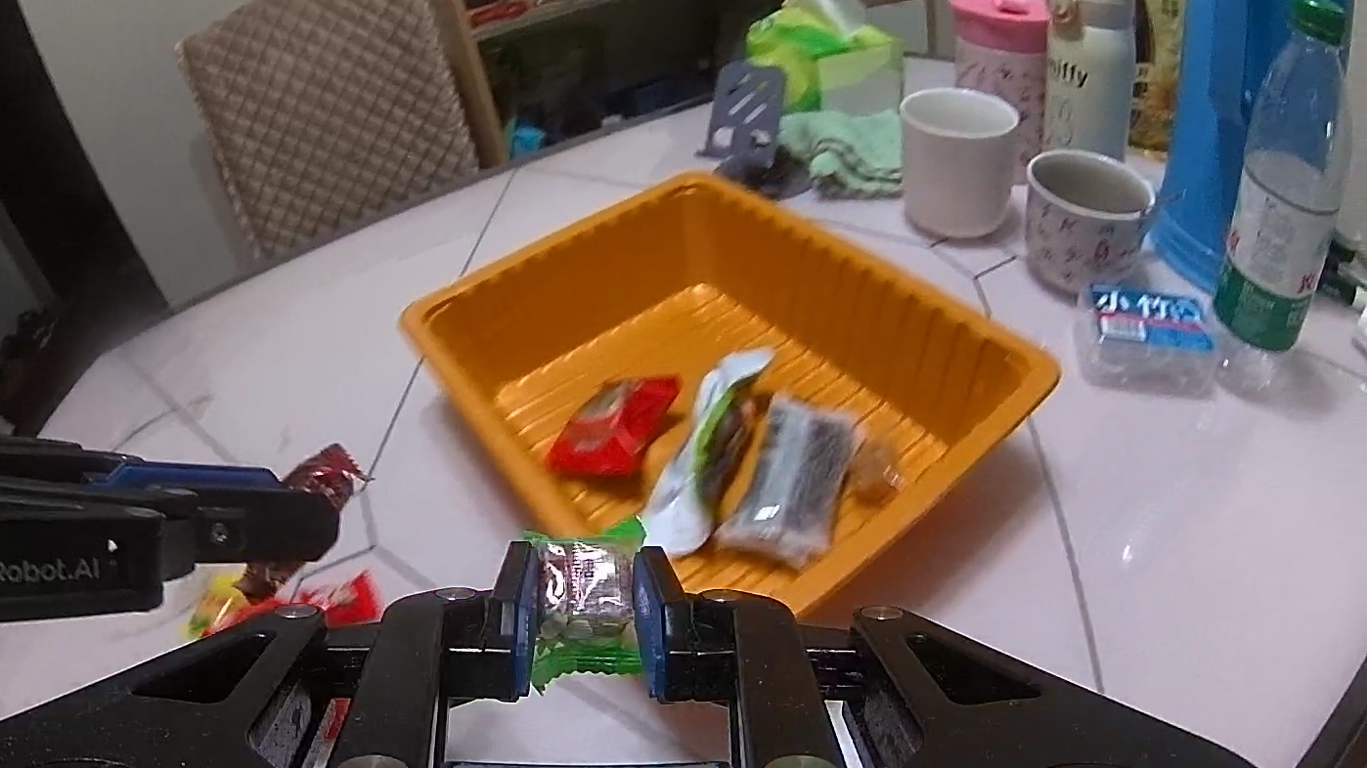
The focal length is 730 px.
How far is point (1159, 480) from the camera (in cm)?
28.2
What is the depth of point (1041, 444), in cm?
32.1
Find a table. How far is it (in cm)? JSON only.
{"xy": [1124, 524], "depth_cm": 27.4}
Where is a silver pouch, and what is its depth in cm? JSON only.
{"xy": [792, 478], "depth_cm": 31.3}
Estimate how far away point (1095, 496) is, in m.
0.289
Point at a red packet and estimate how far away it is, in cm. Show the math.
Position in the image: (610, 428)
Edge pixels: (579, 409), (652, 442)
Size in pixels = √((652 − 579)² + (442 − 409)²) = 80 px
Actual size ≈ 4.0 cm
Distance from the camera = focal length × actual size / size in pixels = 730 × 4.0 / 80 = 36.5 cm
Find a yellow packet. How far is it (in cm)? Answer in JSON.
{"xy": [220, 604], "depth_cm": 34.3}
